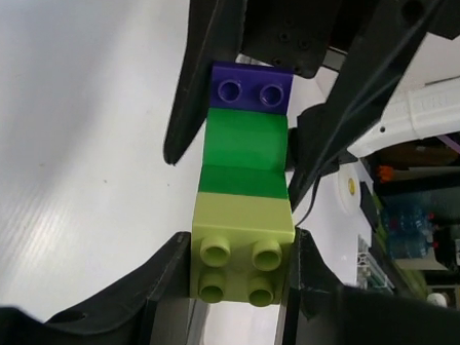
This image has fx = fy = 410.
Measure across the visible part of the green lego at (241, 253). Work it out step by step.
Physical span ≈ 3.5 cm
Endpoints: (237, 301), (246, 196)
Apparent span = √((246 − 237)² + (301 − 196)²) = 105 px
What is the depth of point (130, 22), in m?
0.43
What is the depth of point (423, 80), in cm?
74.9
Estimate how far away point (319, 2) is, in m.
0.17
